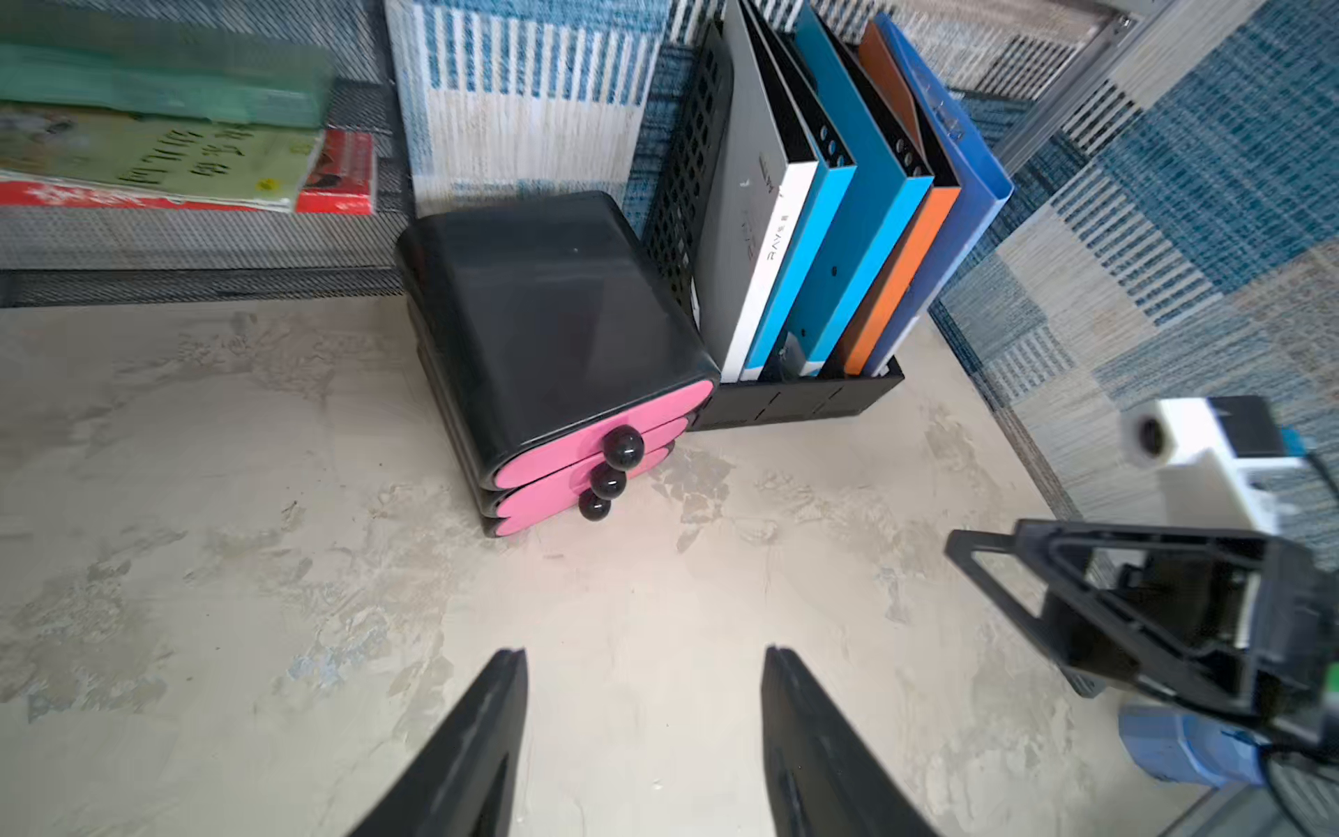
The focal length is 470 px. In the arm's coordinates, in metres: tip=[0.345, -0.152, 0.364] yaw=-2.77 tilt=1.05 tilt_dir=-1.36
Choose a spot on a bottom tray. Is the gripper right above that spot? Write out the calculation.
Bottom tray: at (750, 402)
Where the gripper would land: (539, 711)
Offset right in the image ≈ 0.182 m
Offset up in the image ≈ 0.263 m
Image right, in the arm's axes = (cos(yaw), sin(yaw)) = (cos(-2.77), sin(-2.77)) = (-0.932, -0.363)
Image up, in the arm's axes = (-sin(yaw), cos(yaw)) = (0.363, -0.932)
Move = offset right * image right + offset up * image up = 0.182 * (-0.932, -0.363) + 0.263 * (0.363, -0.932) = (-0.074, -0.311) m
Target = tip + move = (0.345, -0.152) + (-0.074, -0.311) = (0.271, -0.463) m
Distance to move = sqrt((-0.074)^2 + (-0.311)^2) = 0.320 m
Lined up (within 0.02 m)? 0.320 >= 0.02, so no
